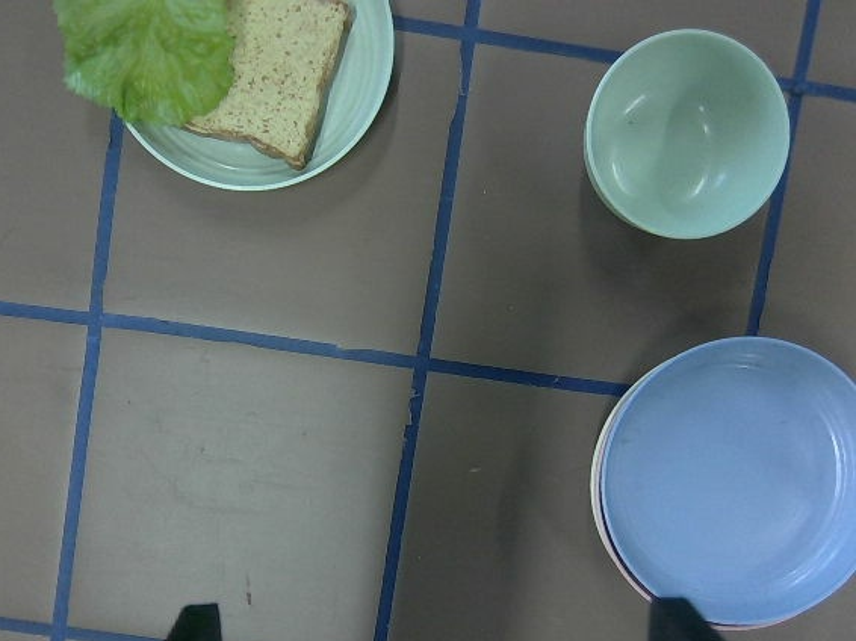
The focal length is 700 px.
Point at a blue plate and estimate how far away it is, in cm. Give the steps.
Pixel: (729, 492)
Edge pixels: (727, 339), (727, 625)
Size in the image = 625 - 339 = 286 px
Physical size: about 20.5 cm
Depth = focal length * physical size / size in the image = 700 * 20.5 / 286 = 50.2 cm
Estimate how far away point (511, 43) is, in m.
0.508
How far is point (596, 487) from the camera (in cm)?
50.8
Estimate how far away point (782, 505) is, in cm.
52.7
